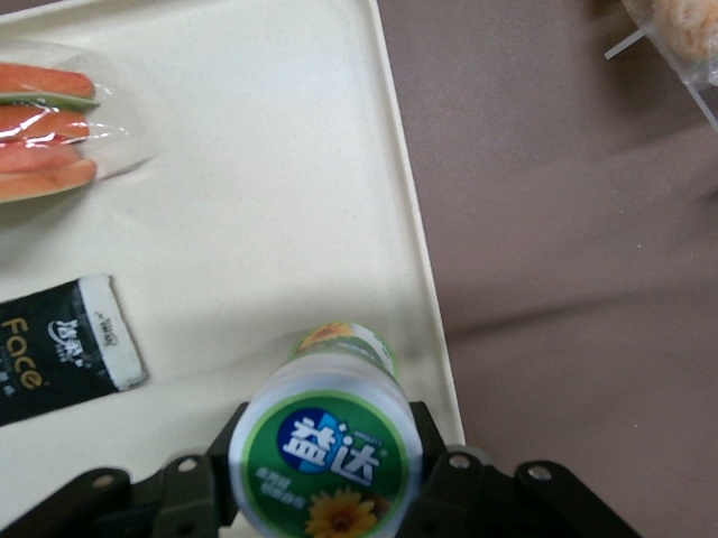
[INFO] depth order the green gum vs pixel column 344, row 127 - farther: pixel column 344, row 127
